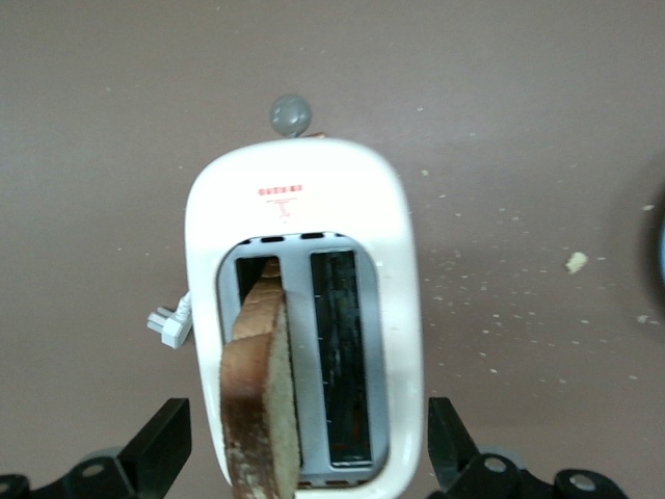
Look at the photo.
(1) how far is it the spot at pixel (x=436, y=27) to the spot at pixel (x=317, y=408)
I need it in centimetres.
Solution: ~31.8cm
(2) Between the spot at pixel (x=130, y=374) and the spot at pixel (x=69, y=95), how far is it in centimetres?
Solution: ~28.0cm
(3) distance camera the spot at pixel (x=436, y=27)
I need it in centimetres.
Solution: ~34.2cm
